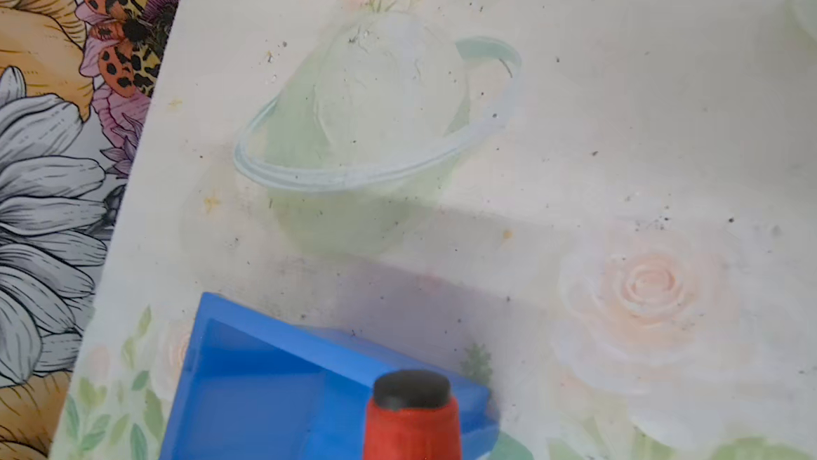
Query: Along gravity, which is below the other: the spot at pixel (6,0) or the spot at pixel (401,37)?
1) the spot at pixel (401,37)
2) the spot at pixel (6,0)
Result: 1
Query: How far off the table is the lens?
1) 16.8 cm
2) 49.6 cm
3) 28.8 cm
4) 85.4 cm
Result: 3
